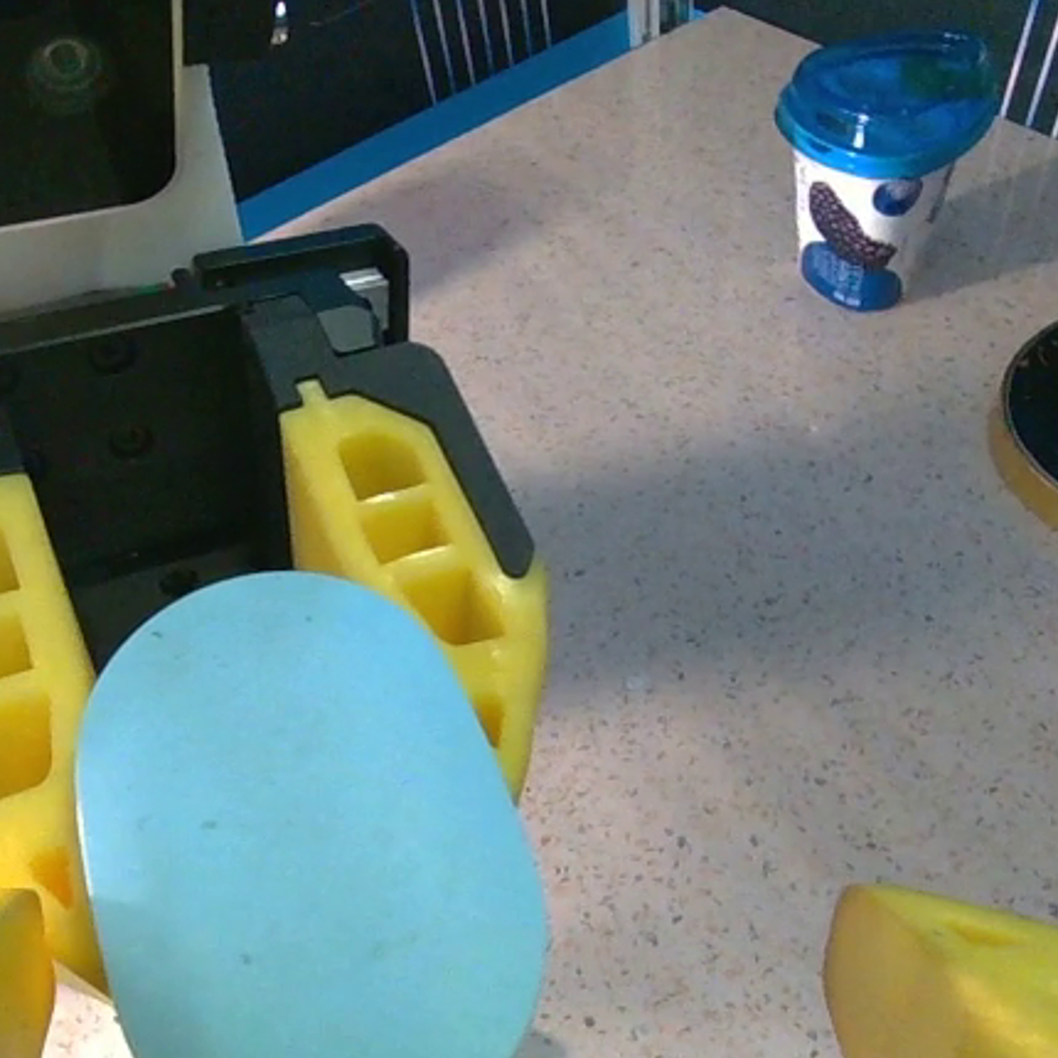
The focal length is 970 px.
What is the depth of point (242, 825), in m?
0.090
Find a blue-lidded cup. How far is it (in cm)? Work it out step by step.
Location: (879, 116)
Edges: (778, 104), (945, 190)
Span in the image = √((945 − 778)² + (190 − 104)²) = 188 px
Physical span ≈ 8.9 cm
Distance from the camera = focal length × physical span / span in the image = 970 × 8.9 / 188 = 45.9 cm
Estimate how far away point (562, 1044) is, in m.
0.332
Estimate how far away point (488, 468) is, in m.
0.132
